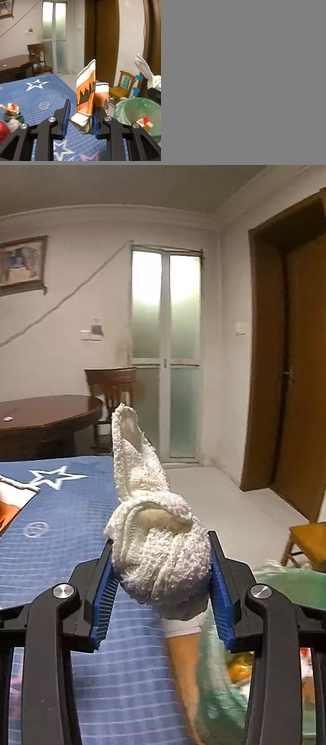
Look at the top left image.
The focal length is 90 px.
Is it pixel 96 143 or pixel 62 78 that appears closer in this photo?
pixel 96 143

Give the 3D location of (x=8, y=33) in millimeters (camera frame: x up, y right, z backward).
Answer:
(1024, -1594, -1384)

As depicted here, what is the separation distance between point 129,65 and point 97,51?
1.060 metres

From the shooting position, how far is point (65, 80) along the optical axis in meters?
2.348

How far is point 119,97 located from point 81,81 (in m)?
1.202

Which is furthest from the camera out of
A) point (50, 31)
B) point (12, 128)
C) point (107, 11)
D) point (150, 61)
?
point (50, 31)

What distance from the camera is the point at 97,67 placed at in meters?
2.247

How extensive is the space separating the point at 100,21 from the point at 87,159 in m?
2.260

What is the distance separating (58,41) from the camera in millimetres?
2271

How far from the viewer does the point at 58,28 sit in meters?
2.115

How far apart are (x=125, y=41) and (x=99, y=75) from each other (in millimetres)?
1194

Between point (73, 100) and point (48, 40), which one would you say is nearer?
point (73, 100)

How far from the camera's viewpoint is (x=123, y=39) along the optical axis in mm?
1218

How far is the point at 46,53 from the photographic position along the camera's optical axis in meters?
2.203

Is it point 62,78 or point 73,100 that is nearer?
point 73,100

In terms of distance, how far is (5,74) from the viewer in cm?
81.6

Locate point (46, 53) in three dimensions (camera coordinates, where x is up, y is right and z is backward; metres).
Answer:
(0.695, -0.869, -2.192)

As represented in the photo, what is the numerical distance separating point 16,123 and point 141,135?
0.299m

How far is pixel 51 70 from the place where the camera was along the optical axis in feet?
6.151

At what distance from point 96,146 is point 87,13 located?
2.255 metres

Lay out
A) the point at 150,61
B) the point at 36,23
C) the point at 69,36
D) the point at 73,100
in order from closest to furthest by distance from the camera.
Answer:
the point at 73,100 → the point at 150,61 → the point at 36,23 → the point at 69,36

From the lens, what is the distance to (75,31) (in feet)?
7.173

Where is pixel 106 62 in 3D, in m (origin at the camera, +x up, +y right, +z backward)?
(0.392, 0.571, -1.959)
